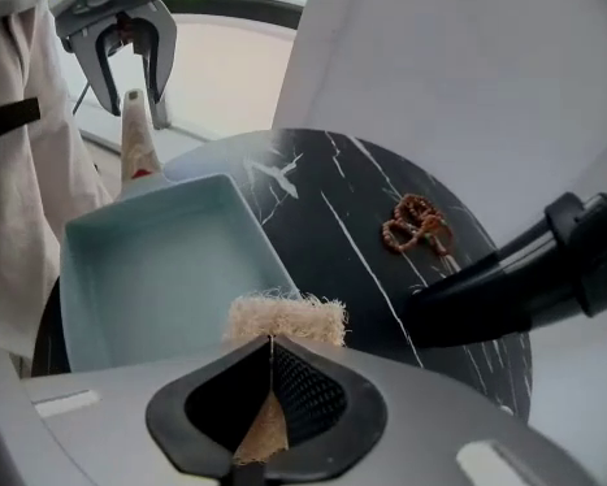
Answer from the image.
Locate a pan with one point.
(x=167, y=269)

